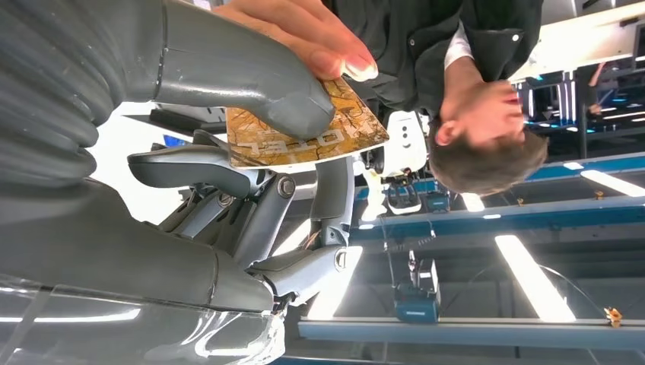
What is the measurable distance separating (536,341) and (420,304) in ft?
2.42

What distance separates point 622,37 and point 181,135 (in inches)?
108.66

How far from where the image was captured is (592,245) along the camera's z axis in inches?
124.46

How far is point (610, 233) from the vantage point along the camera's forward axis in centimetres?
323.7

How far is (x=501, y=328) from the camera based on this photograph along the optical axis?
2.07 metres

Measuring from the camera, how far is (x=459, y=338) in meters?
2.16

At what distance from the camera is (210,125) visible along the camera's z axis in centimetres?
124.9

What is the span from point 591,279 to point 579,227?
2.651 ft

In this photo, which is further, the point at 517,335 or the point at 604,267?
the point at 604,267

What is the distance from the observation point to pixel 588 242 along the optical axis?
10.511 ft

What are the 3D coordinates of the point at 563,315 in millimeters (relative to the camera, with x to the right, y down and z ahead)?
(1548, 825, 2070)

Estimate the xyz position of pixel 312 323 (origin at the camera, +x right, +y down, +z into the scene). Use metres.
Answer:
(-0.066, 1.062, 2.539)

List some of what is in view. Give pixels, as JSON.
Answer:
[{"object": "gold patterned card", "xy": [350, 119]}]

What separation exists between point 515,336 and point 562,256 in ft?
5.16

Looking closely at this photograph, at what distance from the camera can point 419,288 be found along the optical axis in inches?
83.65

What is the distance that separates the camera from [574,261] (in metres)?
3.04
